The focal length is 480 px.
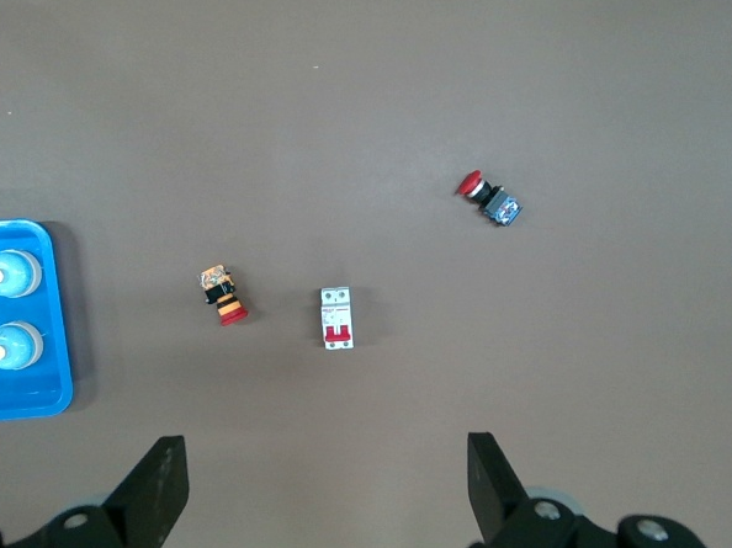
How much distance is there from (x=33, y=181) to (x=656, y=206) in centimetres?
83.5

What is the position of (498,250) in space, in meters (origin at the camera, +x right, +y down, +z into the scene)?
(0.179, -0.032, 0.647)

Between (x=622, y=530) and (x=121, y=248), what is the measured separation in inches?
26.10

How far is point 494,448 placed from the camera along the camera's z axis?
0.14 meters

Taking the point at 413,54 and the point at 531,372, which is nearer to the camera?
the point at 413,54

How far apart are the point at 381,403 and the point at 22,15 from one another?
69.3 centimetres

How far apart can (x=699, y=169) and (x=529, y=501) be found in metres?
0.70

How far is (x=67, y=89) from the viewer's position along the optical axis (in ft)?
1.99

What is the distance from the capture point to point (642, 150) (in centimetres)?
63.7

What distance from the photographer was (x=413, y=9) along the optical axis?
60.8cm

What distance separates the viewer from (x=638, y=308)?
0.66 m

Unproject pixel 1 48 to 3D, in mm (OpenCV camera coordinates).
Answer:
(-469, -291, 599)

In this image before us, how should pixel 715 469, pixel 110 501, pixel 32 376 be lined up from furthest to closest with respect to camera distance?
1. pixel 715 469
2. pixel 32 376
3. pixel 110 501

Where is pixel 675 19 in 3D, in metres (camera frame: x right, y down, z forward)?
(0.403, -0.332, 0.618)

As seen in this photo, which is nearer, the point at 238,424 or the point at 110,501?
the point at 110,501

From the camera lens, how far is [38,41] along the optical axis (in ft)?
1.97

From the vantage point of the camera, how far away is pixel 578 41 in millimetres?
618

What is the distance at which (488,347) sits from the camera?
66.3 centimetres

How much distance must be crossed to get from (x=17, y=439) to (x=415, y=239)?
0.62 meters

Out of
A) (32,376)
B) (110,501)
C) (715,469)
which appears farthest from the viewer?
(715,469)

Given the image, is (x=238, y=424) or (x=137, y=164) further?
(x=238, y=424)

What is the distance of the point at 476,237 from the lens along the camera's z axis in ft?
2.11

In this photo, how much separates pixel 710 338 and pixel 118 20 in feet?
2.97
